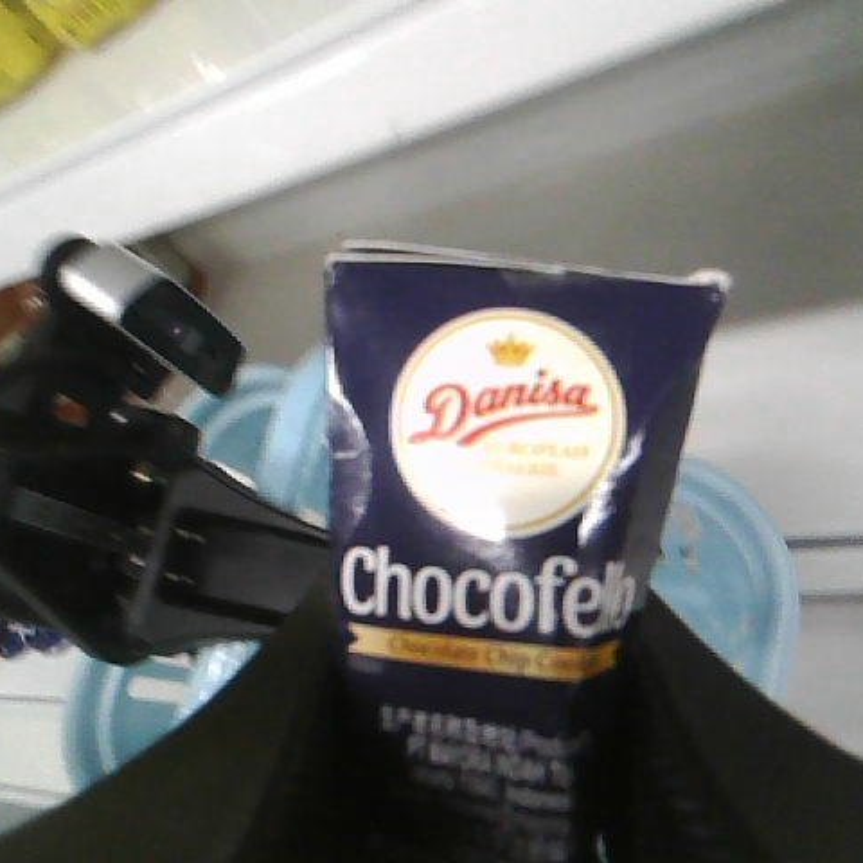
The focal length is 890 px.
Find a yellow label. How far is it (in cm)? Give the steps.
Pixel: (428, 648)
Endpoints: (349, 646), (613, 661)
Span in the image = √((613 − 349)² + (661 − 646)²) = 264 px
Real span ≈ 2.6 cm
Distance = focal length × real span / span in the image = 890 × 2.6 / 264 = 8.8 cm
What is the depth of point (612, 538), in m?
0.08
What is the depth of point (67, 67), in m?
0.40
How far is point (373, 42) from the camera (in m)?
0.25
